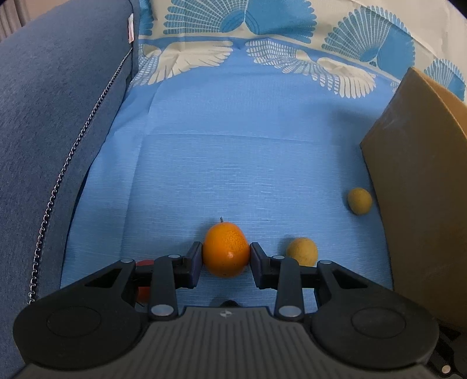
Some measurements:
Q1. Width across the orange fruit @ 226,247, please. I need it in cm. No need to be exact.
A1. about 3 centimeters

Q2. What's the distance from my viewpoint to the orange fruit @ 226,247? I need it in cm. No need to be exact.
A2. about 14 centimeters

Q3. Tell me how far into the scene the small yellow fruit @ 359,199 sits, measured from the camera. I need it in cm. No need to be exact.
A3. about 19 centimeters

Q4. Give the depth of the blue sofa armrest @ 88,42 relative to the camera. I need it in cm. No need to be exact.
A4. about 17 centimeters

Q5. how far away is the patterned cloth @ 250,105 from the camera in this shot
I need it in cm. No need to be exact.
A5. about 26 centimeters

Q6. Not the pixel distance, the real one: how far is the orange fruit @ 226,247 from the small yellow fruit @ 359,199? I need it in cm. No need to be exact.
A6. about 15 centimeters

